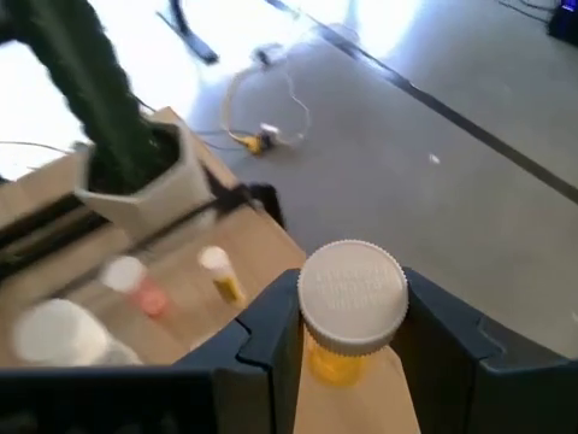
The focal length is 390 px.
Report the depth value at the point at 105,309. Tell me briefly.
The camera is 0.35 m from the point at 105,309.
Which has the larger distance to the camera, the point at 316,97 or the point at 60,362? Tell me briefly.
The point at 316,97, by depth.
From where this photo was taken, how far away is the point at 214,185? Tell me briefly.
The depth is 0.58 m.
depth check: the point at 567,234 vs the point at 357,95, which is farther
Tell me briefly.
Probably the point at 357,95.
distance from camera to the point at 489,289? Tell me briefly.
I'd say 1.33 m.
